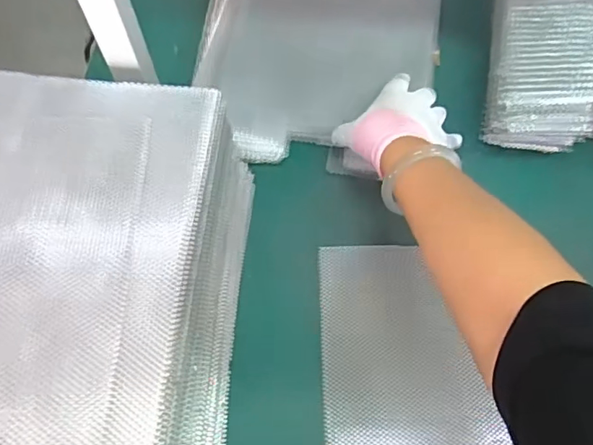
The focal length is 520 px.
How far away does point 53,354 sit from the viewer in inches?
14.94

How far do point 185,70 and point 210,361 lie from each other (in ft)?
1.385

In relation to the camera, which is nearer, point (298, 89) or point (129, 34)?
point (129, 34)

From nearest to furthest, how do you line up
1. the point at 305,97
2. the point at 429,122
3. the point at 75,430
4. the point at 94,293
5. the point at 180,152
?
the point at 75,430, the point at 94,293, the point at 180,152, the point at 429,122, the point at 305,97

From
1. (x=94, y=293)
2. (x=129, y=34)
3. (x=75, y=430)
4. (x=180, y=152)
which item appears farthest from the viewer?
(x=129, y=34)

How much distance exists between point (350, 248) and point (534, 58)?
294 millimetres

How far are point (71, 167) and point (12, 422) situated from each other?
201mm

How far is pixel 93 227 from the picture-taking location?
1.415ft

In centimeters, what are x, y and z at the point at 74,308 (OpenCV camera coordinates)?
(-15.6, 6.4, 39.6)

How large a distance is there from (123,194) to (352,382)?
26.6cm

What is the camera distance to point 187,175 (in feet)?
1.475

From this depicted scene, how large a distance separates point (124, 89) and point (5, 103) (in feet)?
0.318

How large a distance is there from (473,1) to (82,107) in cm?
55.1

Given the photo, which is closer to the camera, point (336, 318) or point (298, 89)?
point (336, 318)

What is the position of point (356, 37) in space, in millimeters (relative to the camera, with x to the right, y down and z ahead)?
(82, -231, 688)

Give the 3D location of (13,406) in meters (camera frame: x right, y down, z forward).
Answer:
(-0.184, 0.124, 0.362)

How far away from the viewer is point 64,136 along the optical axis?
47.4cm

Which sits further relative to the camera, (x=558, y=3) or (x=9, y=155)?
(x=558, y=3)

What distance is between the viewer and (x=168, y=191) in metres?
0.443

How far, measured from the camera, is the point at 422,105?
57.7 cm

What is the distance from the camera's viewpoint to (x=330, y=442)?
1.536 feet

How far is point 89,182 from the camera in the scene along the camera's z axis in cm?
45.1

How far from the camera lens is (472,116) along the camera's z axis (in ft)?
2.148
